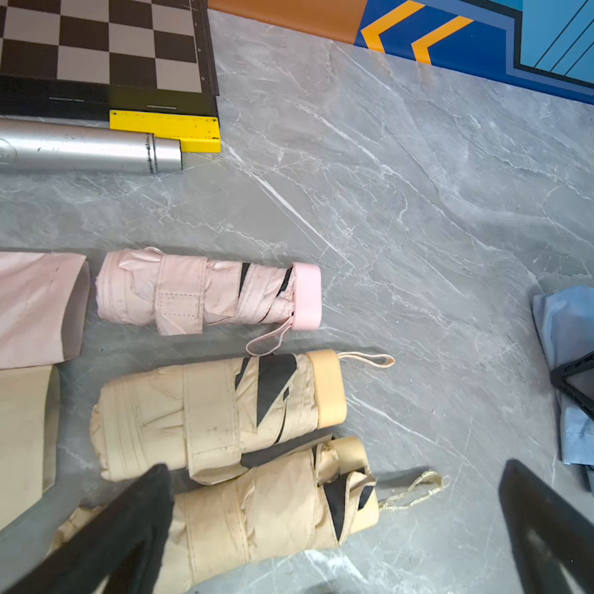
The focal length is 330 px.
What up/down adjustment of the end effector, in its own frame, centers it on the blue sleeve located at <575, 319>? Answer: It's 9.2 cm down in the gripper's frame.
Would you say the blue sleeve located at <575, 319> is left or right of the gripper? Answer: Right, no doubt.
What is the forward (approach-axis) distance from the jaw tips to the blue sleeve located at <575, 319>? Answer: That'd be 23.4 cm.
